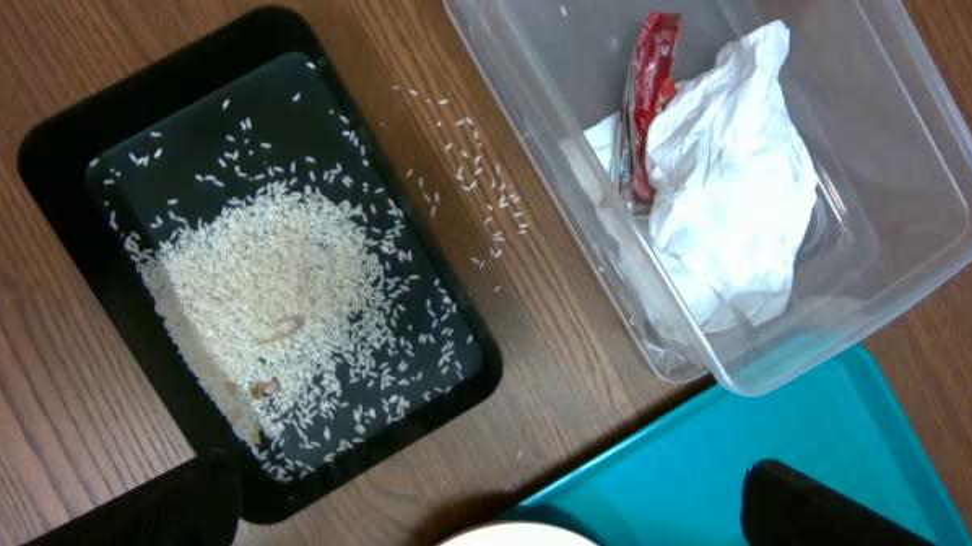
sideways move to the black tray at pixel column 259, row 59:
Left: 15.4 centimeters.
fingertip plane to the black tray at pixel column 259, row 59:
30.2 centimeters.
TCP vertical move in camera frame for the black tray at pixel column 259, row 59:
Up.
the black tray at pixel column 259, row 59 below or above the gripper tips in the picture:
Above.
